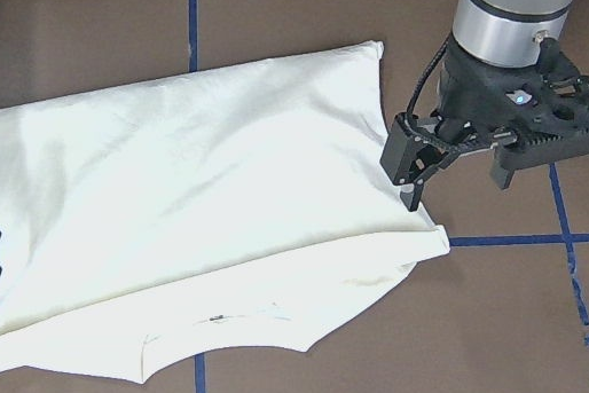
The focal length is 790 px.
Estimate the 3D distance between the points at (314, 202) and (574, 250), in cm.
28.4
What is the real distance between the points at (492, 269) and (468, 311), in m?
0.056
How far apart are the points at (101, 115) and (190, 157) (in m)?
0.110
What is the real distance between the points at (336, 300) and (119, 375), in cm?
22.9
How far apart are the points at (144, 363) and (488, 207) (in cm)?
40.3
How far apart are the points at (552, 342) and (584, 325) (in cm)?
3.8
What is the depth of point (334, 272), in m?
0.811
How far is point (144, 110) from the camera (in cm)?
88.9
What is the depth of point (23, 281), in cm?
78.3
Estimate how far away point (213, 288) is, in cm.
79.5
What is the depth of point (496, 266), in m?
0.843
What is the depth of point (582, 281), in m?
0.841
